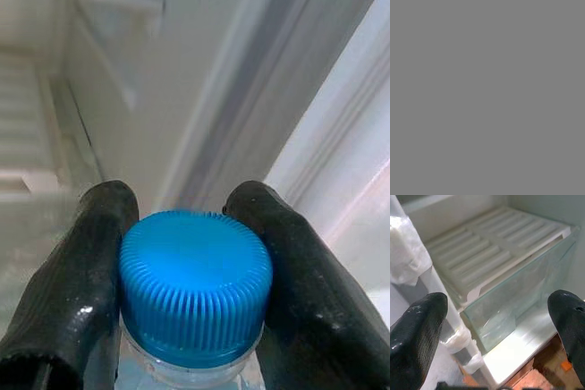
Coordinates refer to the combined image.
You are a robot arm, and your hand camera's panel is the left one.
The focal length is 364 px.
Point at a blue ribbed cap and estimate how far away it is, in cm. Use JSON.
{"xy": [195, 284], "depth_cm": 6.3}
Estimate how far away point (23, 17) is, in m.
0.45
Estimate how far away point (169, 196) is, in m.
0.23
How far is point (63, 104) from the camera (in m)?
0.40
